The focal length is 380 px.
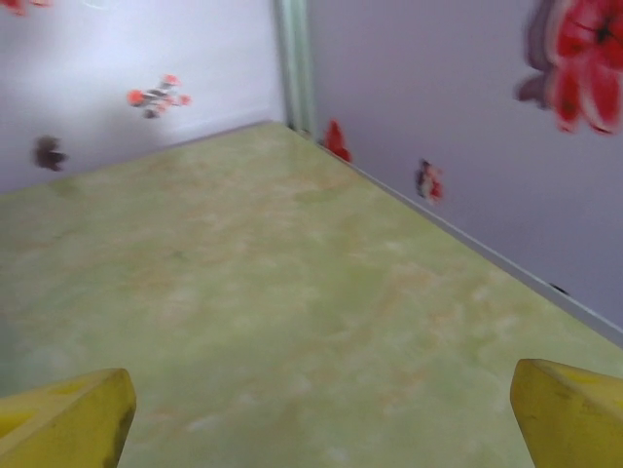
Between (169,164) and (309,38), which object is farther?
(309,38)

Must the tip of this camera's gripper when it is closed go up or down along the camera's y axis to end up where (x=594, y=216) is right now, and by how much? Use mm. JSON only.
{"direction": "up", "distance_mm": 49}

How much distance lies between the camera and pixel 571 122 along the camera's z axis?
0.248 metres

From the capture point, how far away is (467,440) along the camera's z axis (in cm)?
16.9

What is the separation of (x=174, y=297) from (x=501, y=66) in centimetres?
28.6

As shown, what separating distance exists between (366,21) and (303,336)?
1.067ft

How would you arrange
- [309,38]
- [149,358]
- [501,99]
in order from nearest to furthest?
[149,358] → [501,99] → [309,38]

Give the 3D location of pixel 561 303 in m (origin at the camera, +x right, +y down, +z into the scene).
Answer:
(0.187, 0.052, 0.285)

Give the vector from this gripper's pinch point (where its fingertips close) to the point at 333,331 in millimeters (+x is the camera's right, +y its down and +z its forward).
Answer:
(10, 21, 132)

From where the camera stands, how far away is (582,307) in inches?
11.16

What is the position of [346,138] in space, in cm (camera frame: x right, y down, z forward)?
(4.2, -12.5, 49.7)

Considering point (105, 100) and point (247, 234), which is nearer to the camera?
point (247, 234)

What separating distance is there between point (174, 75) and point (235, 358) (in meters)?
0.378

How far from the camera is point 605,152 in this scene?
23.6cm

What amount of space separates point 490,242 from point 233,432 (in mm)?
274

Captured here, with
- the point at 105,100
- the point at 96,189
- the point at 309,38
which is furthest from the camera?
the point at 309,38

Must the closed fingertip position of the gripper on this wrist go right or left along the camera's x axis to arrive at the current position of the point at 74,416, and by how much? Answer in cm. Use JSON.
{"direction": "left", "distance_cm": 4.9}

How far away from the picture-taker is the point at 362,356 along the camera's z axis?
8.23 inches

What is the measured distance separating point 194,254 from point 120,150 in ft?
0.834

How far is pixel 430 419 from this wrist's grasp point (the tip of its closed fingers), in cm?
11.3

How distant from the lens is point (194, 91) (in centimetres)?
47.5

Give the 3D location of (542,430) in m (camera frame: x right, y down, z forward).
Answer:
(0.050, 0.043, 0.082)

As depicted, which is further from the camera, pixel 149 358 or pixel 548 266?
pixel 548 266

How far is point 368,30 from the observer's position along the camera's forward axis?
15.18 inches

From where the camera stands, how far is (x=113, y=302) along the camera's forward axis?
0.257 m

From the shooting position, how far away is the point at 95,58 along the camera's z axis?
40.9cm

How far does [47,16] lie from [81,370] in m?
0.361
